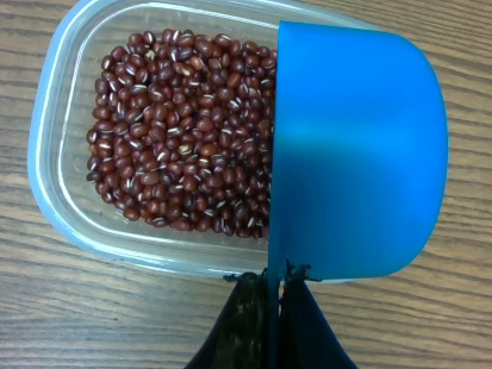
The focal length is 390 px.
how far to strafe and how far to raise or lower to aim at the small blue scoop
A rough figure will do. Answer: The horizontal and vertical correction to target the small blue scoop is 0.02 meters to the right and 0.01 meters up.
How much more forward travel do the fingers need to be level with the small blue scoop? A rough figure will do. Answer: The axial distance from the jaws to the small blue scoop is 0.01 meters.
